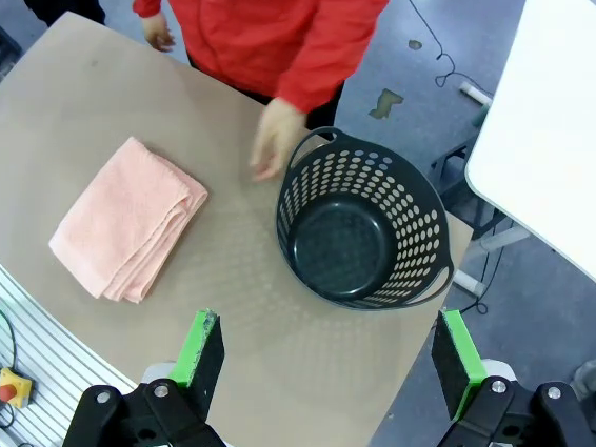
- Report the depth value at point [180, 96].
A: 30.1 inches B: 64.2 inches
- A
- Report the depth value at point [417, 125].
A: 113.6 inches B: 71.5 inches C: 45.0 inches D: 180.5 inches
- B
- Report the depth value at point [174, 128].
A: 16.0 inches B: 29.3 inches C: 8.7 inches
- B
- Report the depth value at point [561, 151].
A: 60.7 inches B: 17.3 inches C: 32.4 inches
- C
- Report the depth value at point [331, 198].
A: 45.7 inches B: 27.5 inches
- B
